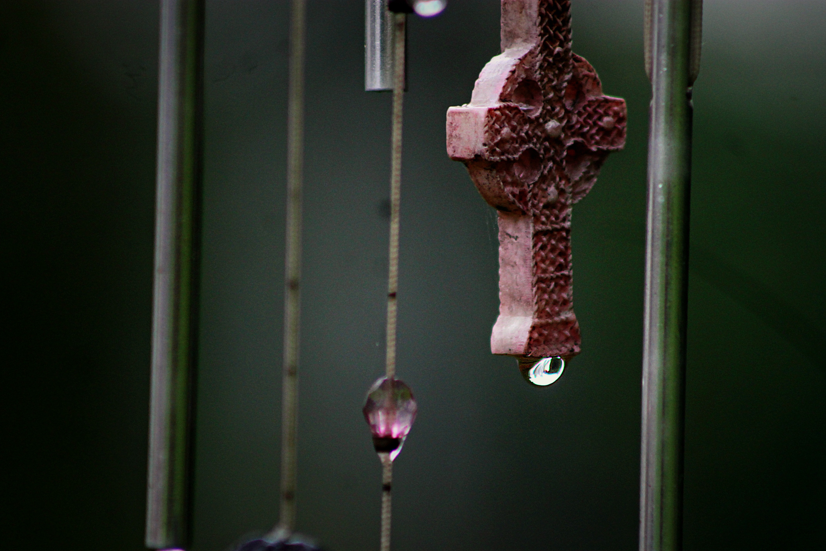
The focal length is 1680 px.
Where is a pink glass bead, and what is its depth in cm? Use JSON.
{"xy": [389, 415], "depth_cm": 23.0}
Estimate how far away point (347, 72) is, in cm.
29.7
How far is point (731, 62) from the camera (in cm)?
27.2
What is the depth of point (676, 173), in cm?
22.8
